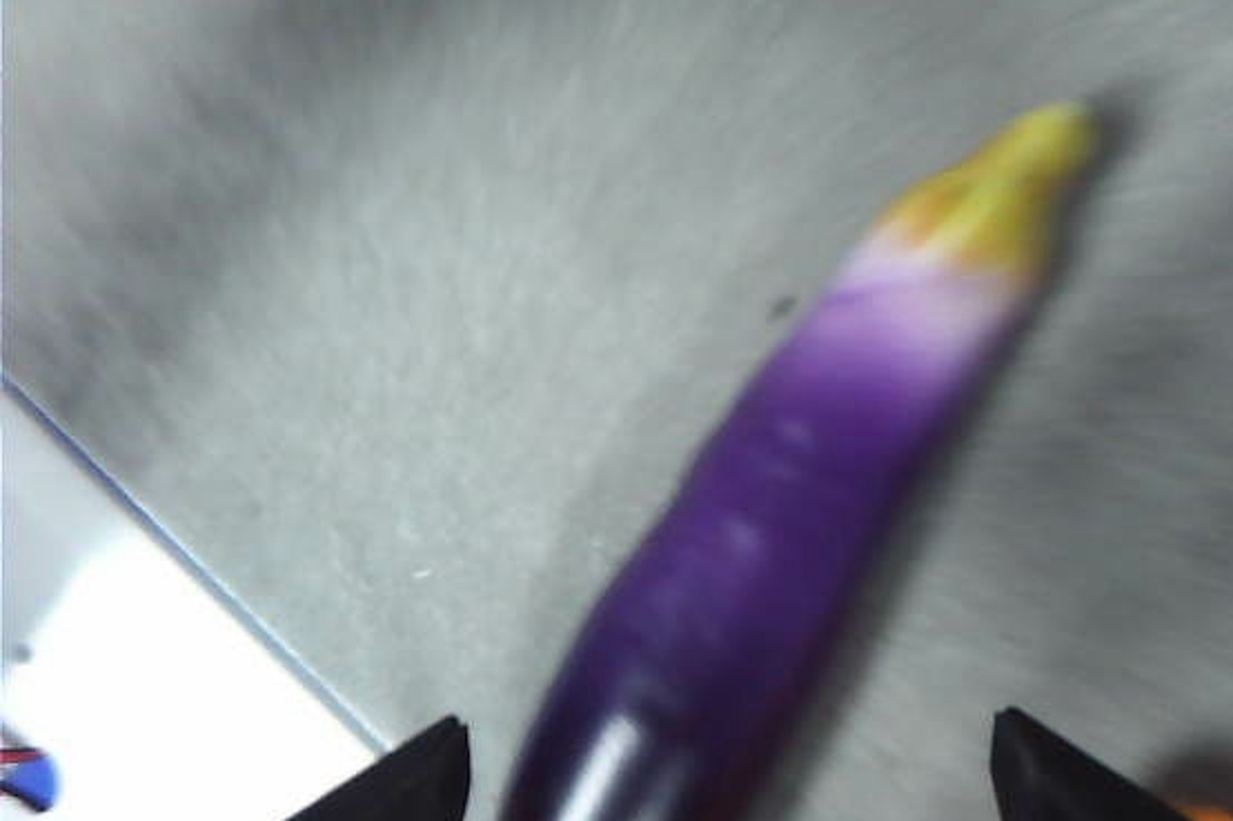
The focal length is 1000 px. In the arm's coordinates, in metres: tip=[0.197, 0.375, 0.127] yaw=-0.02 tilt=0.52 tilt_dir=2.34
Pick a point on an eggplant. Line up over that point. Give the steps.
Eggplant: at (757, 577)
Where the gripper would land: (903, 640)
Offset right in the image ≈ -0.019 m
Offset up in the image ≈ 0.016 m
Image right, in the arm's axes = (cos(yaw), sin(yaw)) = (cos(-0.02), sin(-0.02)) = (1.000, -0.020)
Image up, in the arm's axes = (-sin(yaw), cos(yaw)) = (0.020, 1.000)
Move = offset right × image right + offset up × image up = -0.019 × (1.000, -0.020) + 0.016 × (0.020, 1.000) = (-0.019, 0.016) m
Target = tip + move = (0.197, 0.375) + (-0.019, 0.016) = (0.178, 0.391) m
Distance to move = √((-0.019)² + 0.016²) = 0.025 m
Lined up to begin with (within 0.02 m)? 0.025 ≥ 0.02, so no
